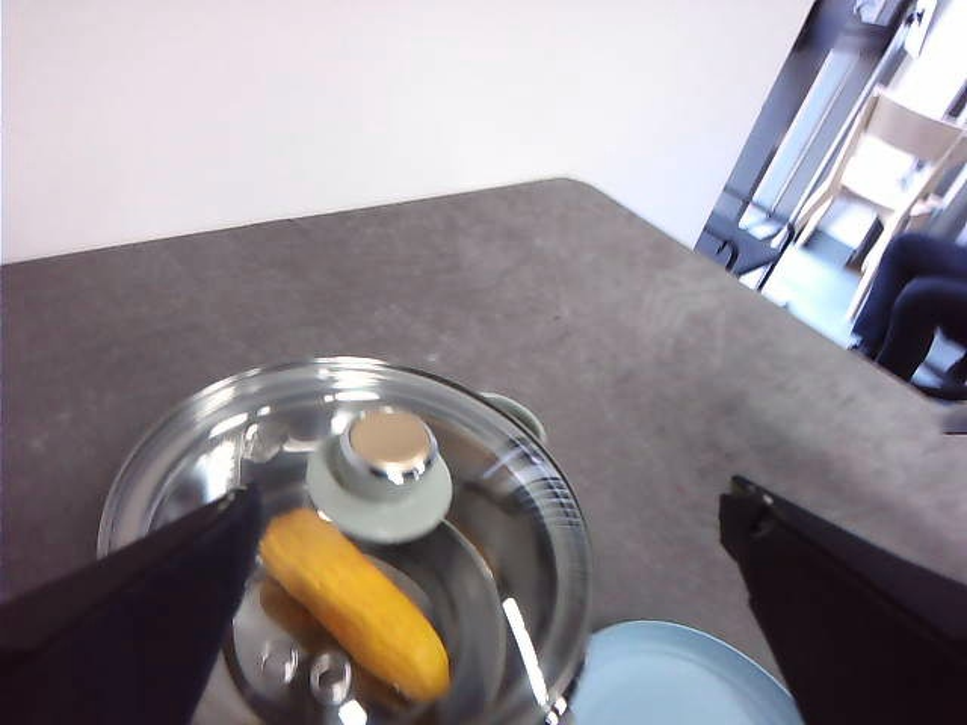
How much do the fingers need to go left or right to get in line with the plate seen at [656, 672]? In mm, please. right: 113 millimeters
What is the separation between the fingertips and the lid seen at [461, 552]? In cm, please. 34.2 centimeters
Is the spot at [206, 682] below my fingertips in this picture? yes
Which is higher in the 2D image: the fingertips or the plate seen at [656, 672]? the fingertips
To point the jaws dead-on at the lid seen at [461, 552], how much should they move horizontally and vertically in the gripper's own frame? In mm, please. left: 22 millimeters, then down: 208 millimeters
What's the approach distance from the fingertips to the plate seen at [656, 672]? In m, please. 0.259 meters
